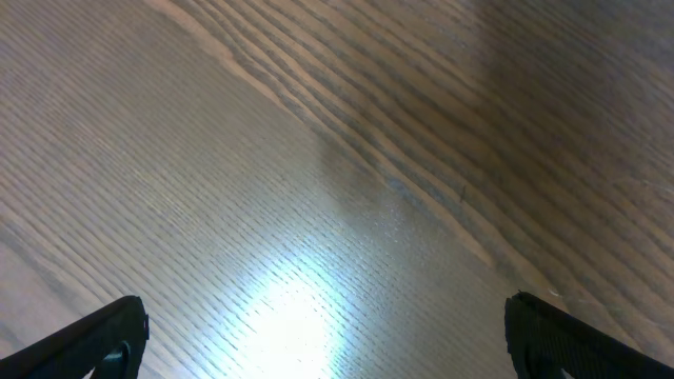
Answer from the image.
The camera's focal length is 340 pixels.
Q1. Tell me how far into the scene point column 126, row 172 sits, measured from the camera.
A: 452 mm B: 110 mm C: 223 mm
A1. C

Q2. Point column 421, row 172 closer than 300 mm to the lens?
A: Yes B: No
A2. A

Q3. Camera-to-point column 300, row 47 range?
A: 208 mm B: 1006 mm C: 457 mm
A3. A

Q4. Is the camera more than 500 mm away from point column 398, row 332?
A: Yes B: No
A4. B

Q5. Give me the range from the camera to point column 191, row 255.
A: 219 mm B: 71 mm C: 125 mm
A5. A

Q6. What's the distance from my viewpoint to point column 518, row 132?
A: 297 mm B: 196 mm
A6. B

Q7. How long would a straight line from point column 191, row 255 to point column 421, row 172 be?
A: 154 mm B: 253 mm
A7. A

